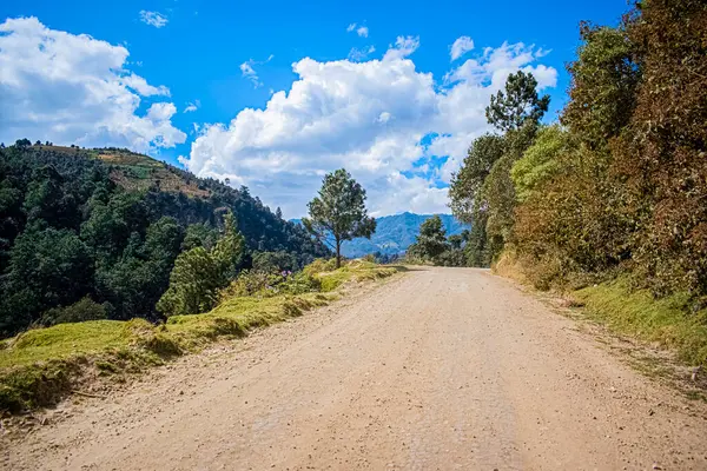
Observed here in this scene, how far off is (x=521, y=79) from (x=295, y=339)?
40989 millimetres

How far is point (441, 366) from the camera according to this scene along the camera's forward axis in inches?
255

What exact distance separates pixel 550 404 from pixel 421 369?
6.28 feet

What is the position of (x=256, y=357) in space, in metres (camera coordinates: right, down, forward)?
(-1.70, 2.13, 7.00)

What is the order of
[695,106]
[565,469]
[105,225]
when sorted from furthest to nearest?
[105,225]
[695,106]
[565,469]

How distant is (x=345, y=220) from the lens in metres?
40.3

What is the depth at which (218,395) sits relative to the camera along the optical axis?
17.3 ft

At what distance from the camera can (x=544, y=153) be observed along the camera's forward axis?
22.1 meters

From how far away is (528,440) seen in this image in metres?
4.17

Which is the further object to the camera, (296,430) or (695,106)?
(695,106)

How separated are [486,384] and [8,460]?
214 inches

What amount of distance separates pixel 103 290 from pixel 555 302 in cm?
7383

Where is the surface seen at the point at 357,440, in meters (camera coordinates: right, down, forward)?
(0.04, 2.12, 4.13)

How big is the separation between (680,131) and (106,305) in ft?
235

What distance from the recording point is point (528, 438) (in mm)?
4219

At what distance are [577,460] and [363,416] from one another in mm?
2202

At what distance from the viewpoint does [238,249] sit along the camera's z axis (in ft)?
165

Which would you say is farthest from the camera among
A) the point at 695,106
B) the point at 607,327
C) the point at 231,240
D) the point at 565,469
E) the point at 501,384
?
the point at 231,240

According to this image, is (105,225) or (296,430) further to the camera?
(105,225)

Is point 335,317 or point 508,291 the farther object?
point 508,291

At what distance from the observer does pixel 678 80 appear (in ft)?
25.0

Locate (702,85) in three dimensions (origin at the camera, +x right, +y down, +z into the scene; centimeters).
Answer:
(622, -267, 714)

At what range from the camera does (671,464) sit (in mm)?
3826
